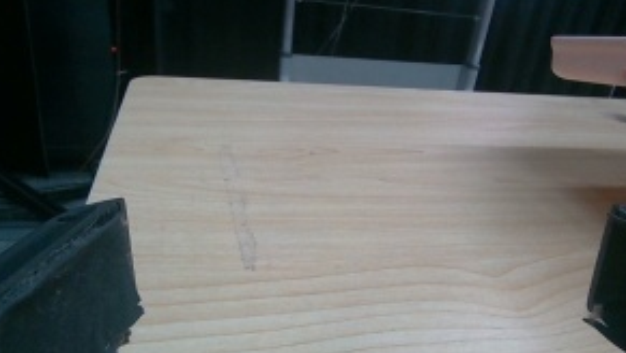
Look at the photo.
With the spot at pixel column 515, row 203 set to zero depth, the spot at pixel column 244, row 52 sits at 1.04 m.
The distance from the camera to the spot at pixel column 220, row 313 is 0.25 m.
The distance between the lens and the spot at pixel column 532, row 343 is 0.24 m.
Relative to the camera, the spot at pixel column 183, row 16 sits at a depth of 1.37 m.
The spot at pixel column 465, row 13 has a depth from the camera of 1.47 m.
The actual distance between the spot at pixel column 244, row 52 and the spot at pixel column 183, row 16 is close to 0.20 m.
